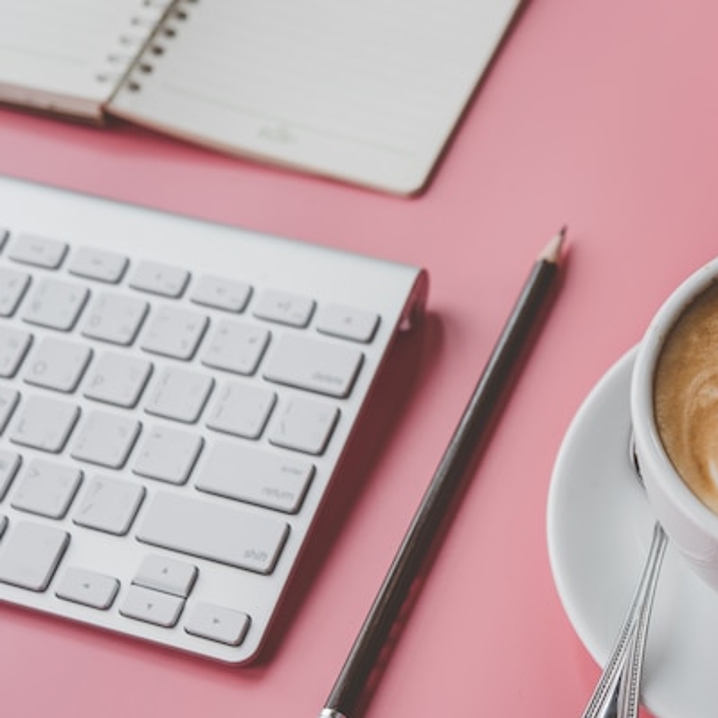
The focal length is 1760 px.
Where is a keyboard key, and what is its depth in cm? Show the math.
Pixel: (215, 531)
Endpoints: (144, 517), (281, 546)
Apparent size = √((281 − 144)² + (546 − 517)²) = 140 px
Actual size ≈ 4.1 cm
Distance = focal length × actual size / apparent size = 1760 × 4.1 / 140 = 51.5 cm
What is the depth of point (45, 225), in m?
0.591
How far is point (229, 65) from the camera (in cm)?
64.4
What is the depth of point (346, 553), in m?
0.524
